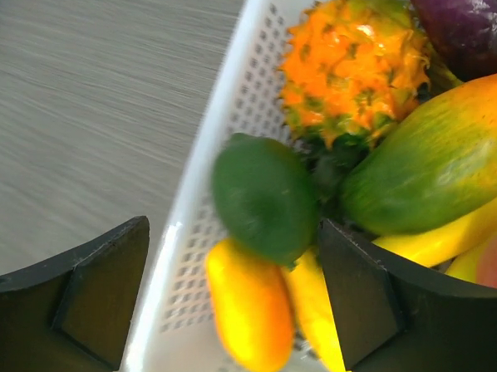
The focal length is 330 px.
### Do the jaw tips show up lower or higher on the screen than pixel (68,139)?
lower

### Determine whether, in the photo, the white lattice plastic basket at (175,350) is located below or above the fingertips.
below

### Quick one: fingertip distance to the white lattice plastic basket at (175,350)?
5.6 inches

